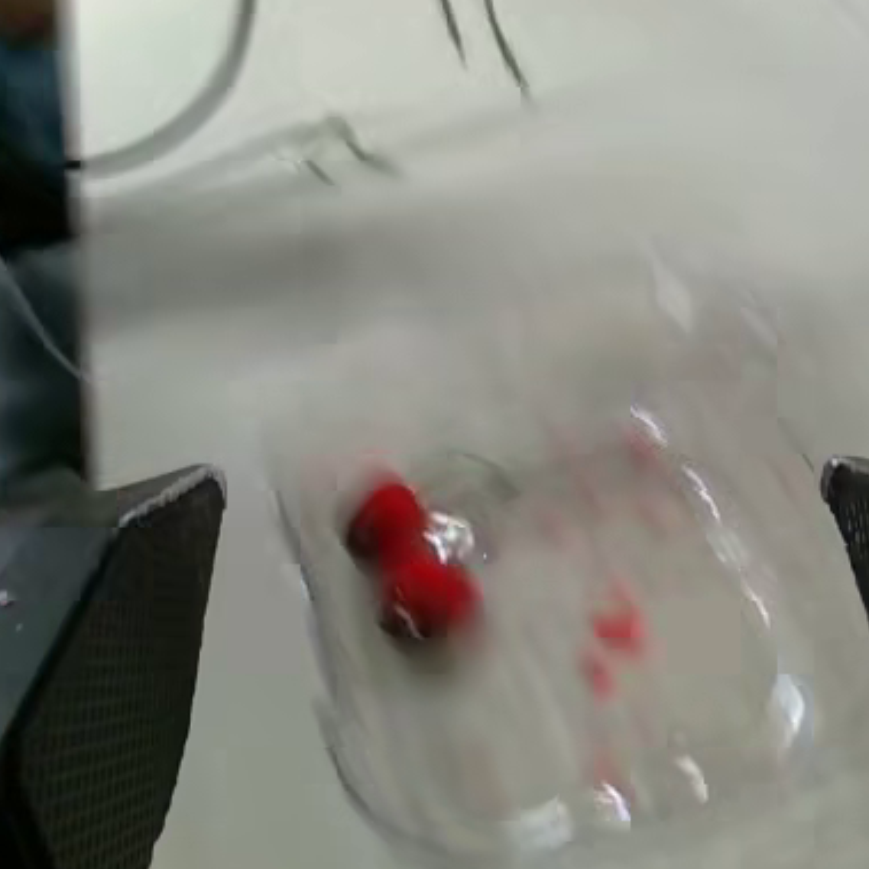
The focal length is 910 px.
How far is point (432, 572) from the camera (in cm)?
28.9
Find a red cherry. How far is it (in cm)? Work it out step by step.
Position in the image: (388, 521)
Endpoints: (354, 554), (414, 494)
Span in pixels = √((414 - 354)² + (554 - 494)²) = 85 px
Real span ≈ 2.8 cm
Distance from the camera = focal length × real span / span in pixels = 910 × 2.8 / 85 = 30.0 cm
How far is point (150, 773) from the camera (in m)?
0.075
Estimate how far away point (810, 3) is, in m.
0.441
